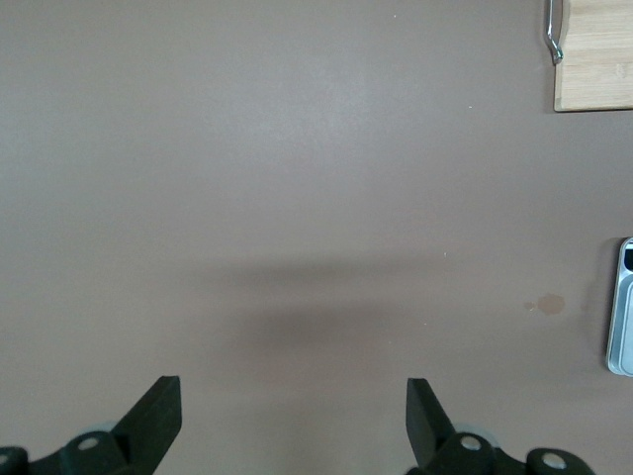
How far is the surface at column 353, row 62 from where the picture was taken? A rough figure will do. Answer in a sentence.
The depth of the surface at column 353, row 62 is 50 centimetres.
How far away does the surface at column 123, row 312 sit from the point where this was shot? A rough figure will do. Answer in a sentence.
The distance between the lens and the surface at column 123, row 312 is 55 centimetres.
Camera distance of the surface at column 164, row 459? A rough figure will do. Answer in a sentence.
From the viewpoint of this photo, the surface at column 164, row 459 is 59 centimetres away.
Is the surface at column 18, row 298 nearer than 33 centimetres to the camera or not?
no
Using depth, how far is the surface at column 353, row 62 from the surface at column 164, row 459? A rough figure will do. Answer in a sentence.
Going straight from the surface at column 353, row 62 to the surface at column 164, row 459 covers 65 centimetres.
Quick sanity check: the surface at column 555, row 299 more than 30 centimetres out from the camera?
yes
